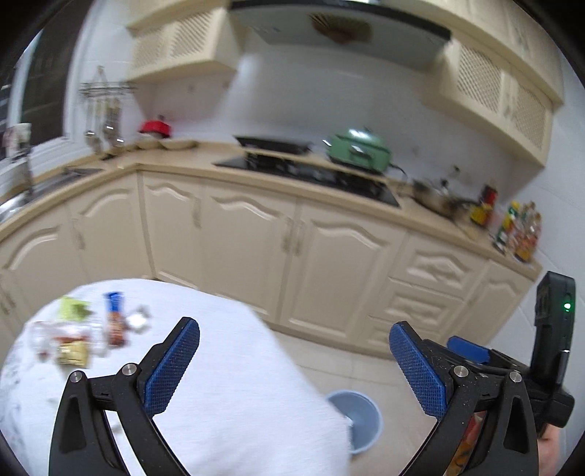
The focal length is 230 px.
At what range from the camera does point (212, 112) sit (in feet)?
4.321

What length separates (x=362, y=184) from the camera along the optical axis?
0.923 meters

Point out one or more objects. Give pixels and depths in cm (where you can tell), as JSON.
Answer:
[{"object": "trash", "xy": [79, 335]}, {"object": "desk", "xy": [234, 385], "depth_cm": 24.0}]

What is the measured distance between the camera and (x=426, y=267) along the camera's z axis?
2.782 feet

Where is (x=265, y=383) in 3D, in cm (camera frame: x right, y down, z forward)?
(-3.5, 15.9, 24.8)

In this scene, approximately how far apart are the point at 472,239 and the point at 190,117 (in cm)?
189.3

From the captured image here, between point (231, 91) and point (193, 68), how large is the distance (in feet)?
1.046

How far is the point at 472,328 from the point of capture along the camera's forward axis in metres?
0.914

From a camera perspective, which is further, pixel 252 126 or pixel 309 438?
pixel 252 126

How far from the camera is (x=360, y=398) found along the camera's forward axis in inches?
30.43

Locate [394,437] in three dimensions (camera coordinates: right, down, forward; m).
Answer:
(0.440, 0.810, 0.698)

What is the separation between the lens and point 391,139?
3.667ft

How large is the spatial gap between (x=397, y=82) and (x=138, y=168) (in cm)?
141.0

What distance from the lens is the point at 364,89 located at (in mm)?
1015

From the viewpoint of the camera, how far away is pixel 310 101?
3.749ft

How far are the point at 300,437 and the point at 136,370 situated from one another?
0.710 ft

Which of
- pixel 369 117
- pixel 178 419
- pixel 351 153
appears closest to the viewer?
pixel 178 419

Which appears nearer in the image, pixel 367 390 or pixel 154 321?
pixel 154 321
